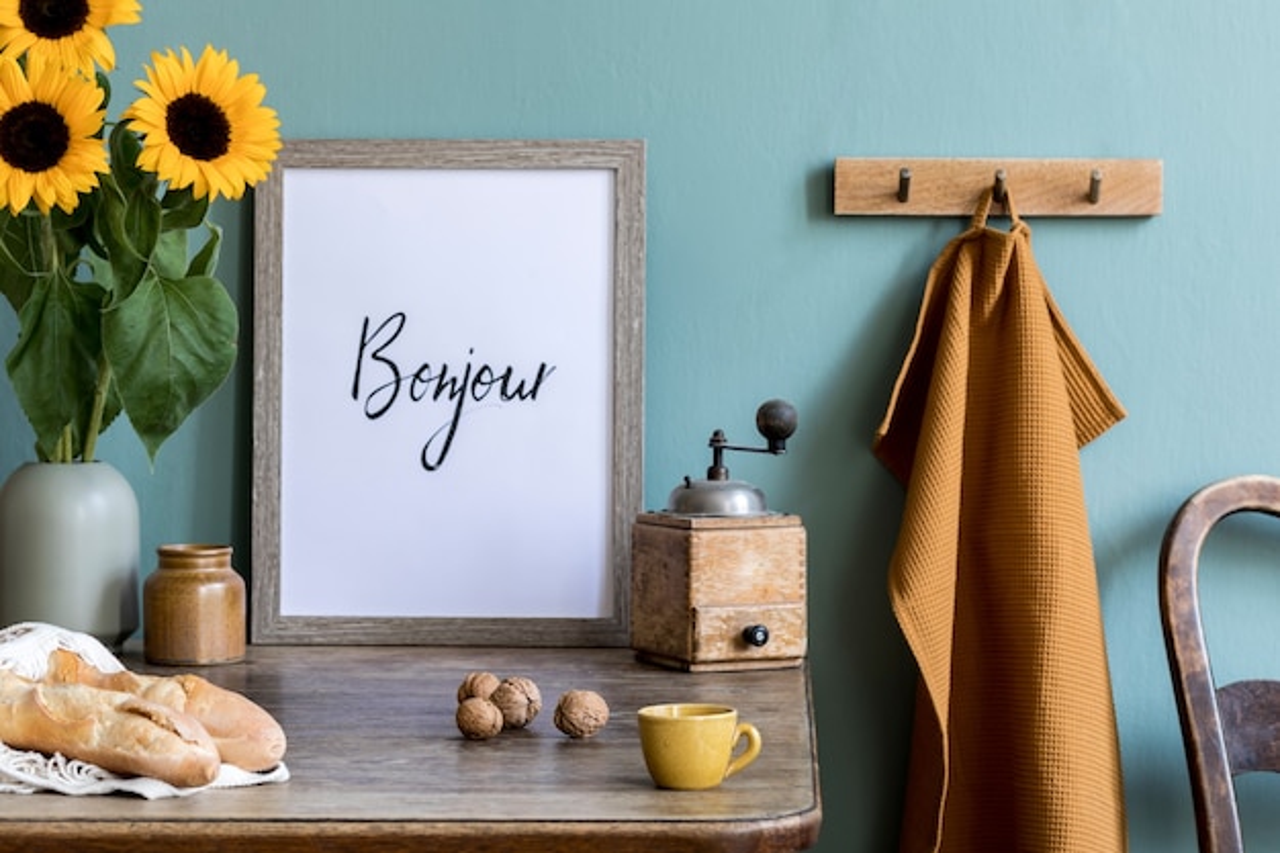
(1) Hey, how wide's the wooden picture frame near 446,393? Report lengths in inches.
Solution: 13.7 in
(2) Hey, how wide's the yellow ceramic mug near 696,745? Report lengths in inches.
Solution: 3.1 in
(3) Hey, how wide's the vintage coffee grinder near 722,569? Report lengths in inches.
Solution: 5.7 in
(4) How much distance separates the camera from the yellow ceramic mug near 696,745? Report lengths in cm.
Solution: 161.0 cm
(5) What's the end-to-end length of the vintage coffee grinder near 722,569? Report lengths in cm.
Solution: 22.3 cm
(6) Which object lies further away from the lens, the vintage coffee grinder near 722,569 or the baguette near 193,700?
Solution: the vintage coffee grinder
